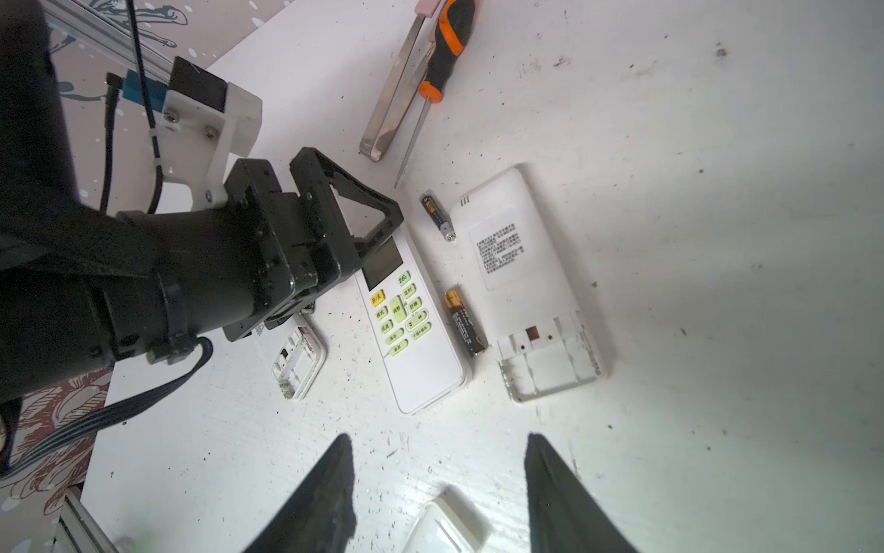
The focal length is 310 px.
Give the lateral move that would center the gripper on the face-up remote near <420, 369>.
Left by 1.1 centimetres.
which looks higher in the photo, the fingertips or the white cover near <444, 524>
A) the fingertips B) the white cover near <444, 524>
A
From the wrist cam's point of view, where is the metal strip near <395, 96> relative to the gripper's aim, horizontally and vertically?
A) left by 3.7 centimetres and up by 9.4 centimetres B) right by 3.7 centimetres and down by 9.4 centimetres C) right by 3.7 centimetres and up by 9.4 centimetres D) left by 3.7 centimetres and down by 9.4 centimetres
A
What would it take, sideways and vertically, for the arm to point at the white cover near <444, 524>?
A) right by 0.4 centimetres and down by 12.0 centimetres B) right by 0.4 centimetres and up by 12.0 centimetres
A
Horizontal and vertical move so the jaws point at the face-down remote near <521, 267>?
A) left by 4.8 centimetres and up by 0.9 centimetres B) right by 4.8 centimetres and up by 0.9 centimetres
B
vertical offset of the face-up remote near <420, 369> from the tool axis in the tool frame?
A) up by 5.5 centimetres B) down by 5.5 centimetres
B
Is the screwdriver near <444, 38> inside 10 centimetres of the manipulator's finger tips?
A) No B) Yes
A
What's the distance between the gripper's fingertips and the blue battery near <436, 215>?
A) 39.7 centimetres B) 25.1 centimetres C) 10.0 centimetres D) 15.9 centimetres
D
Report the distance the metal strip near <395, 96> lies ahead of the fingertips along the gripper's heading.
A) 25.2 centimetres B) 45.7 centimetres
A
